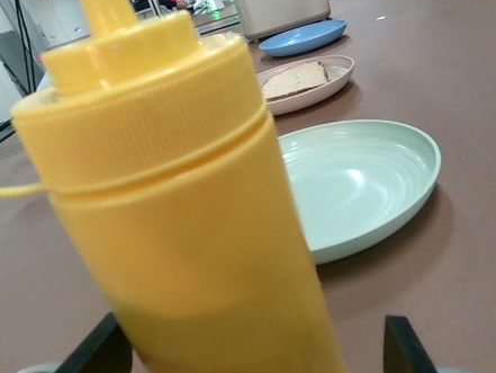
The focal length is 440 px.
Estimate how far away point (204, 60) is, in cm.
9.2
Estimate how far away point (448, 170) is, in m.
0.34
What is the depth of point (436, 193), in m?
0.32
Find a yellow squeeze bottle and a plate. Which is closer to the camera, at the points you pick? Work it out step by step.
Yellow squeeze bottle: pixel (151, 141), depth ≈ 8.7 cm
Plate: pixel (363, 175), depth ≈ 36.1 cm
Comparison: 8.7 < 36.1
Answer: yellow squeeze bottle
